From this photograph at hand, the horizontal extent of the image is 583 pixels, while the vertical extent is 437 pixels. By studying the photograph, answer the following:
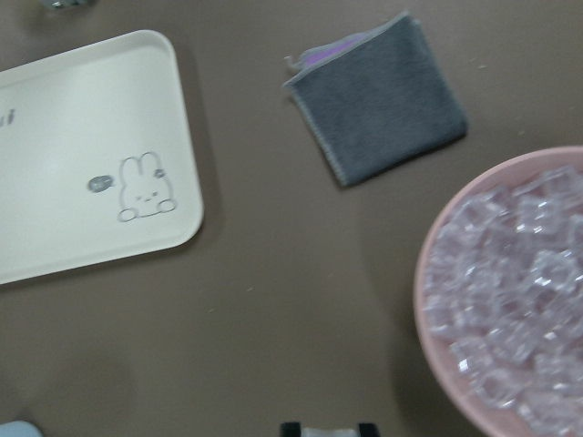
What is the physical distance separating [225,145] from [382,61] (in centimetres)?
16.5

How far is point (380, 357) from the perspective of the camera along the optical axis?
36.2 cm

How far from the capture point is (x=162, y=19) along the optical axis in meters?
0.433

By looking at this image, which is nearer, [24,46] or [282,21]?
[282,21]

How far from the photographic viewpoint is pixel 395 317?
0.364 m

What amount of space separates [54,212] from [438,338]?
37.9 centimetres

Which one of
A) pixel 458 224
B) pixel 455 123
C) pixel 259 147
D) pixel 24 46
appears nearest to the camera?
pixel 458 224

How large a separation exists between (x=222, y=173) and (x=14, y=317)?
257 mm

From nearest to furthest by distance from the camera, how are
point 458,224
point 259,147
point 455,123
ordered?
point 458,224, point 455,123, point 259,147

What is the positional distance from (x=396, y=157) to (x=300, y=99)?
10.5cm

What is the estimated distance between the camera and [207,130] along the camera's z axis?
1.348 ft

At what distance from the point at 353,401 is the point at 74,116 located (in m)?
0.390

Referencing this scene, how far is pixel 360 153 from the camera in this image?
14.70 inches

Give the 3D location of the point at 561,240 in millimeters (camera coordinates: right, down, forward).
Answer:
(188, 16, 295)

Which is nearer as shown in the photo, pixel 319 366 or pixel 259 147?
pixel 319 366

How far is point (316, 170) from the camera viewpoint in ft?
1.278

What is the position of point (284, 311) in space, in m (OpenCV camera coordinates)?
(-0.007, 0.085, 0.380)

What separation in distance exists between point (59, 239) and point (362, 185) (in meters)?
0.303

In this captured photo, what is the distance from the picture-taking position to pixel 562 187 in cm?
29.2

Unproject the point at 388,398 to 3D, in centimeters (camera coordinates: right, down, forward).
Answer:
(8.1, 15.4, 35.7)

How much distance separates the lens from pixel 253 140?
40.2 cm

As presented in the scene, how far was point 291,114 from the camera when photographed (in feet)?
1.310

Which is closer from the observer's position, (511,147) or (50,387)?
(511,147)
